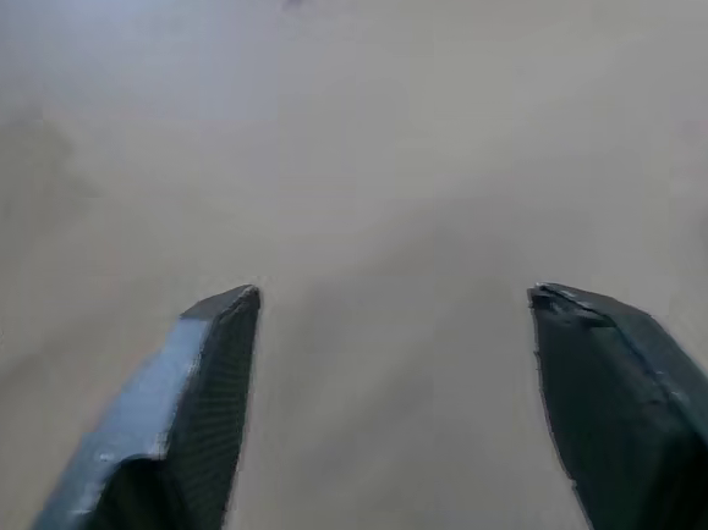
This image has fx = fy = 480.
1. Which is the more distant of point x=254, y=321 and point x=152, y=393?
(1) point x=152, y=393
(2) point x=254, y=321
(2)
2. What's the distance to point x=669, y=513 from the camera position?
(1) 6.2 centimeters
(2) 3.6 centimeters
(1)
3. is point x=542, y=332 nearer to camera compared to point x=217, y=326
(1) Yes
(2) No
(2)
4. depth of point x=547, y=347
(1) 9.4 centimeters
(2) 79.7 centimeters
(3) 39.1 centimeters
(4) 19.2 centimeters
(1)
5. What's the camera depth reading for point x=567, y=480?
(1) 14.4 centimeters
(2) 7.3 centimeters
(2)
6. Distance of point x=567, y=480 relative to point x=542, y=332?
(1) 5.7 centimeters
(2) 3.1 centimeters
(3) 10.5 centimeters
(2)
